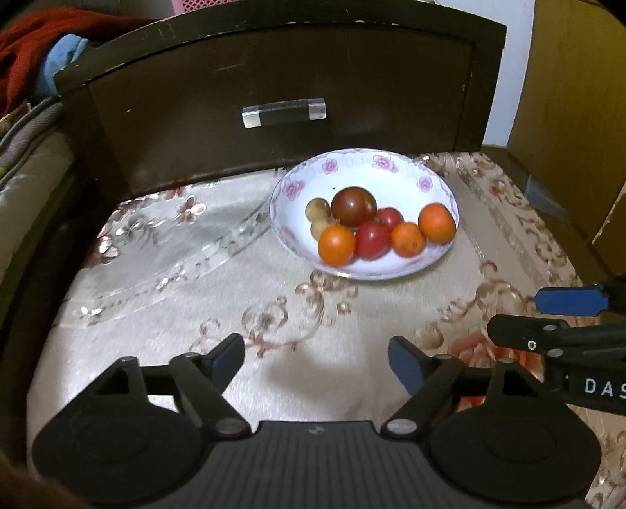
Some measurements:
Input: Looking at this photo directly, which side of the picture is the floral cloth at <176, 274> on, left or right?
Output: left
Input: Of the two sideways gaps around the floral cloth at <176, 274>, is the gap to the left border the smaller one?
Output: yes
